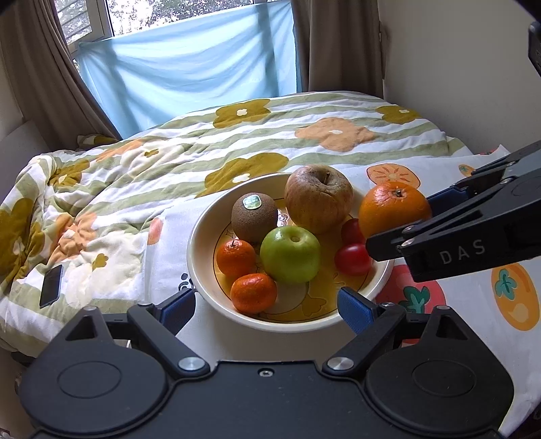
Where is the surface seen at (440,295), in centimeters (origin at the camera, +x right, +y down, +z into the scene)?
(17.4, 6.1, 20.2)

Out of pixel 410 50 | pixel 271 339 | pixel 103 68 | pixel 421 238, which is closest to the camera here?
pixel 421 238

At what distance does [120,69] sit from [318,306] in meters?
1.641

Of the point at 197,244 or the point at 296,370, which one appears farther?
the point at 197,244

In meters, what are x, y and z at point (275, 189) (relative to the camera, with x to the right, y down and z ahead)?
(0.011, -0.056, 0.308)

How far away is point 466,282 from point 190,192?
694 mm

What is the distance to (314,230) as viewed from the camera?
24.5 centimetres

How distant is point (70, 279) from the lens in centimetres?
51.8

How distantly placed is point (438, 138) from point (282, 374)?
99.6cm

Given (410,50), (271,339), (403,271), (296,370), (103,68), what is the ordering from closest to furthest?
1. (296,370)
2. (271,339)
3. (403,271)
4. (410,50)
5. (103,68)

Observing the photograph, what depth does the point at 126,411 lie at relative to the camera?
0.039 metres

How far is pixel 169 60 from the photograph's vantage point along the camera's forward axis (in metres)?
1.140

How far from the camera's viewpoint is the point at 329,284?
225mm

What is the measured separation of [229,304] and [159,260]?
0.384ft

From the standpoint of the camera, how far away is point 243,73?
4.308 feet

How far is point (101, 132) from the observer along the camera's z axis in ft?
4.113

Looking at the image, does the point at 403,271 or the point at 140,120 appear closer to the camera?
the point at 403,271

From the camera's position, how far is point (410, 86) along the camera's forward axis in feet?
3.419

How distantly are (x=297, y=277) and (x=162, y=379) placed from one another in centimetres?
15.9

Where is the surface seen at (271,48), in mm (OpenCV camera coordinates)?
(33, -1138, 1238)

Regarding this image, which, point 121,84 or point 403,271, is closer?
point 403,271

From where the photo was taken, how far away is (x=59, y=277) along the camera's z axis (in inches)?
20.80

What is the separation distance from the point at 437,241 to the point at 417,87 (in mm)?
1408
